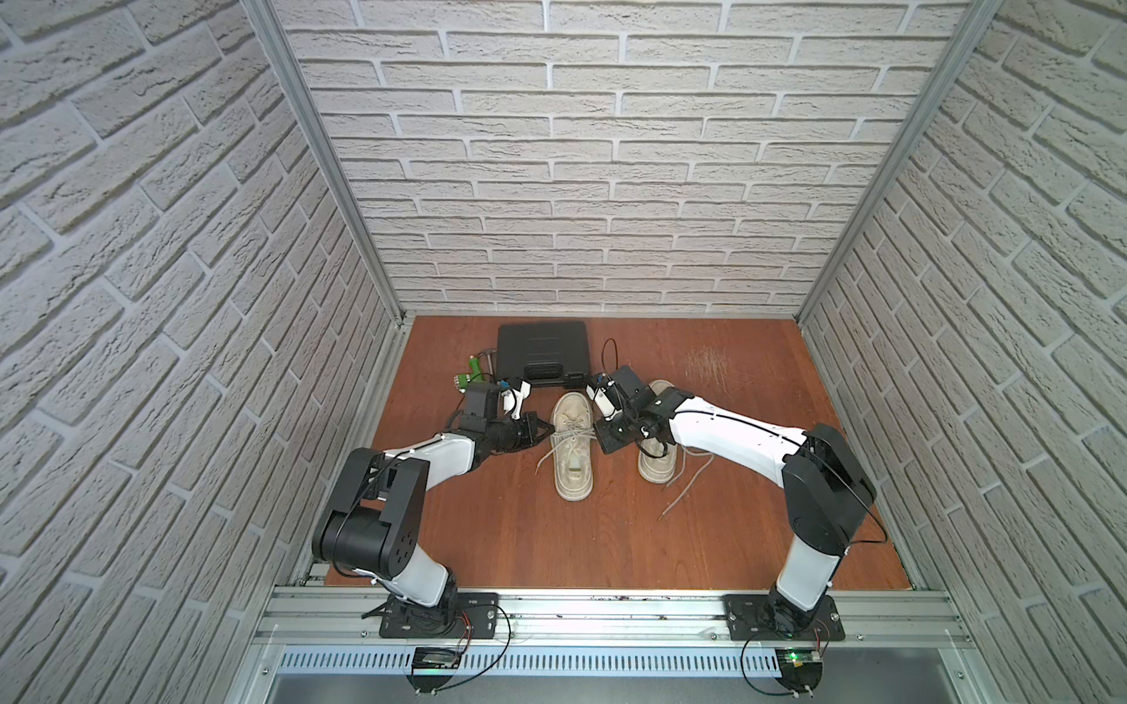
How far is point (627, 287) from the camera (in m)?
1.198
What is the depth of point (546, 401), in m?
1.051
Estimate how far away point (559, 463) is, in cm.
89.4
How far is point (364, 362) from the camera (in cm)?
109.9
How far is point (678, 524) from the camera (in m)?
0.863
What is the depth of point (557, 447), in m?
0.919
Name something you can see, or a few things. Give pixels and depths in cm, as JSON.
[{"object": "aluminium front rail frame", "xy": [910, 647], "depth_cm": 75.3}, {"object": "black plastic tool case", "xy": [551, 351], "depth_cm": 110.1}]
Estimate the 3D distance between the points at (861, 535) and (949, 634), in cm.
18.7
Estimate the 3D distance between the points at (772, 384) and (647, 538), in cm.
51.8
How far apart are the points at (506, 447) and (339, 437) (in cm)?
45.3
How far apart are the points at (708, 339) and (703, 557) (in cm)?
57.4
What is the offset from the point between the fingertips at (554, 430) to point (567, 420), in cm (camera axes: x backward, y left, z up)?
-4.3, -2.7, 1.5
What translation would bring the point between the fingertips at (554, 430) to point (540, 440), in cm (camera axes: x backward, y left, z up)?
5.8, 2.5, -1.0
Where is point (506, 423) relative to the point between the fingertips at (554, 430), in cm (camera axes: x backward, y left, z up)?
9.2, 8.8, 3.0
